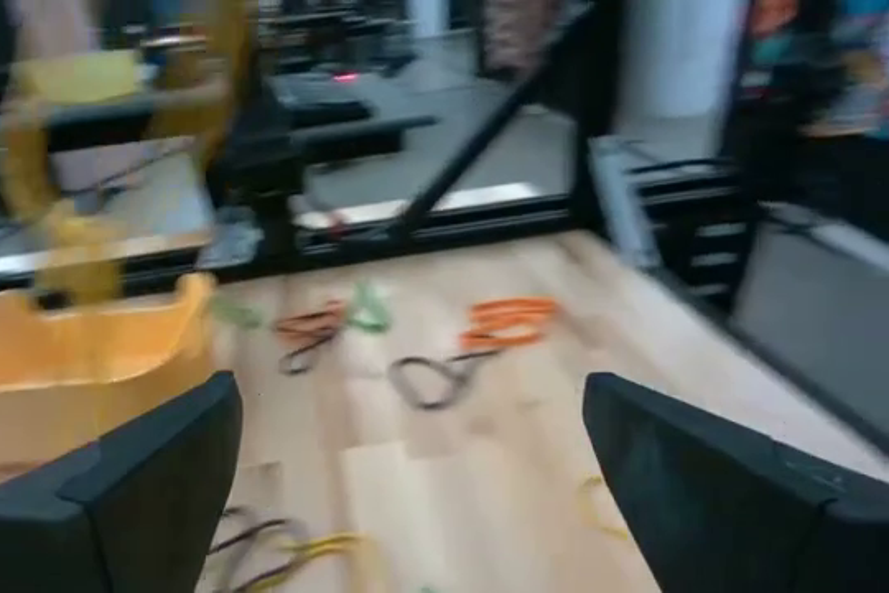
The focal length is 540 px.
the yellow basket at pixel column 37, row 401 L/R of the fingertips ... Left.
the yellow basket height off gripper centerline, wrist view ... 11.6 cm down.
approach-axis distance from fingertips to the yellow basket ... 19.3 cm.
